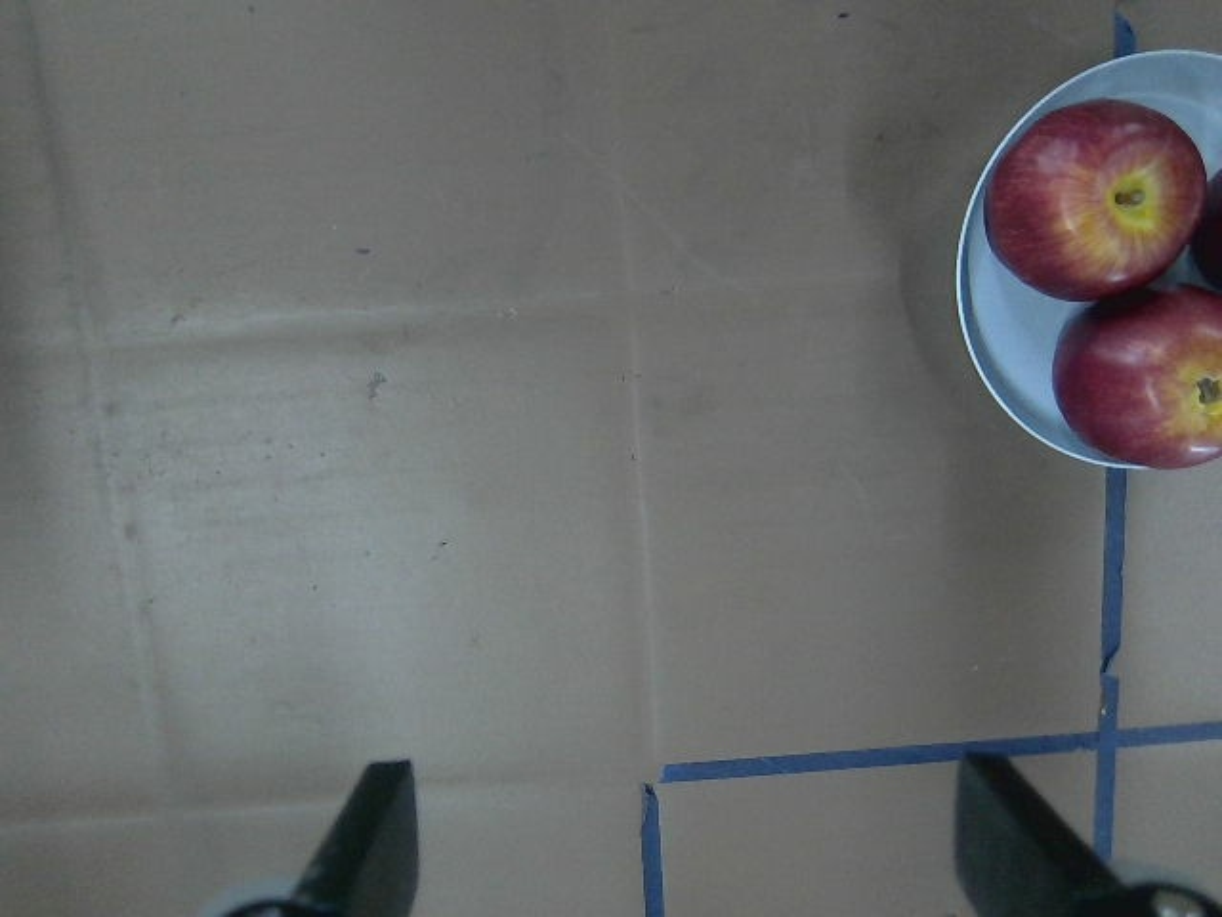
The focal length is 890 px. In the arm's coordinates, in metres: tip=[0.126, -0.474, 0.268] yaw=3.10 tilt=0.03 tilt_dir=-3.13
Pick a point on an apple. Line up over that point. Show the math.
Apple: at (1096, 195)
Going straight down, the gripper lands at: (630, 523)
Error right in the image ≈ 0.180 m
Error up in the image ≈ 0.136 m
Image right, in the arm's axes = (cos(yaw), sin(yaw)) = (cos(3.10), sin(3.10)) = (-0.999, 0.042)
Image up, in the arm's axes = (-sin(yaw), cos(yaw)) = (-0.042, -0.999)
Move = error right * image right + error up * image up = 0.180 * (-0.999, 0.042) + 0.136 * (-0.042, -0.999) = (-0.186, -0.128) m
New position = tip + move = (0.126, -0.474) + (-0.186, -0.128) = (-0.060, -0.602) m
Length of the move = sqrt((-0.186)^2 + (-0.128)^2) = 0.226 m
Already lined up (within 0.02 m)? 0.226 >= 0.02, so no
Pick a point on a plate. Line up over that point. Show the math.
Plate: at (1012, 323)
Going straight down, the gripper lands at: (630, 523)
Error right in the image ≈ 0.177 m
Error up in the image ≈ 0.090 m
Image right, in the arm's axes = (cos(yaw), sin(yaw)) = (cos(3.10), sin(3.10)) = (-0.999, 0.042)
Image up, in the arm's axes = (-sin(yaw), cos(yaw)) = (-0.042, -0.999)
Move = error right * image right + error up * image up = 0.177 * (-0.999, 0.042) + 0.090 * (-0.042, -0.999) = (-0.181, -0.082) m
New position = tip + move = (0.126, -0.474) + (-0.181, -0.082) = (-0.055, -0.556) m
Length of the move = sqrt((-0.181)^2 + (-0.082)^2) = 0.199 m
Already lined up (within 0.02 m)? 0.199 >= 0.02, so no
